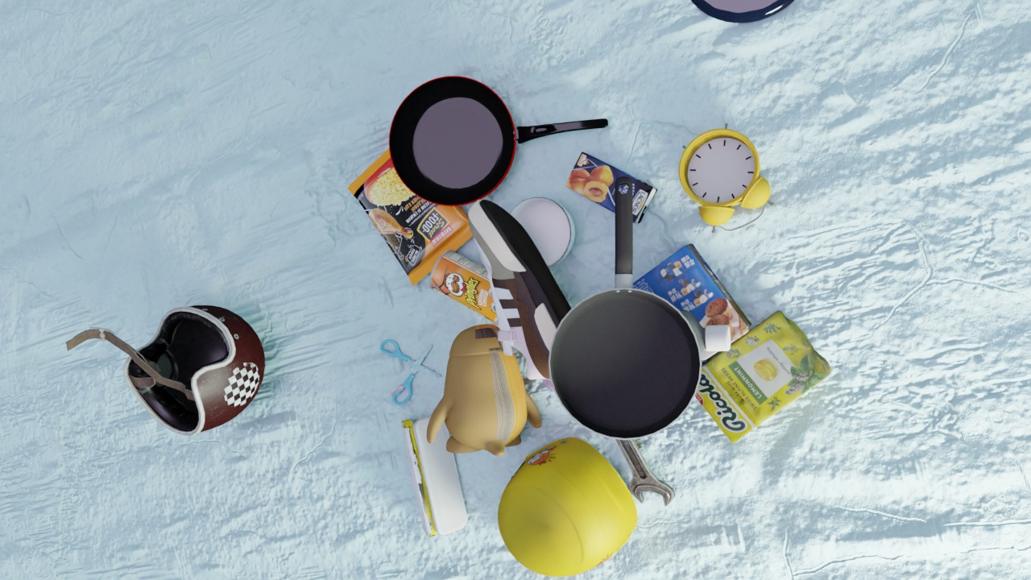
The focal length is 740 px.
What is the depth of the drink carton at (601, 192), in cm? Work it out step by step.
Endpoints: (572, 168), (648, 206)
True span ≈ 13.2 cm
Span in the image = √((648 − 572)² + (206 − 168)²) = 85 px
Depth = focal length × true span ÷ span in the image = 740 × 13.2 ÷ 85 = 114.9 cm
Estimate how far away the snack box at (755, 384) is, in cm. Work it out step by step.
Endpoints: (706, 411), (807, 339)
True span ≈ 18.3 cm
Span in the image = √((807 − 706)² + (411 − 339)²) = 124 px
Depth = focal length × true span ÷ span in the image = 740 × 18.3 ÷ 124 = 109.2 cm
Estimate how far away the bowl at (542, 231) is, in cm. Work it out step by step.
Endpoints: (524, 200), (565, 257)
True span ≈ 11.2 cm
Span in the image = √((565 − 524)² + (257 − 200)²) = 70 px
Depth = focal length × true span ÷ span in the image = 740 × 11.2 ÷ 70 = 118.4 cm
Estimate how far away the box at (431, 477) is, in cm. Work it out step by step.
Endpoints: (423, 418), (449, 534)
True span ≈ 21.1 cm
Span in the image = √((449 − 423)² + (534 − 418)²) = 119 px
Depth = focal length × true span ÷ span in the image = 740 × 21.1 ÷ 119 = 131.2 cm
